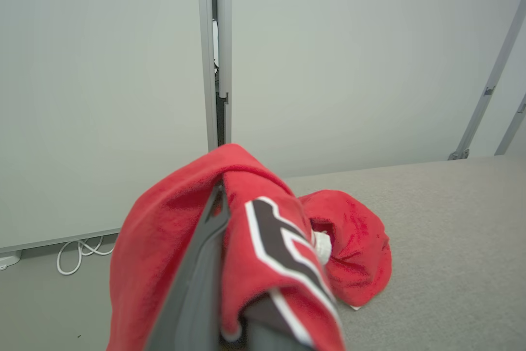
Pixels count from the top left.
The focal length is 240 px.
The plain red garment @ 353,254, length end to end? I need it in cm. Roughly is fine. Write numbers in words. Thirteen centimetres
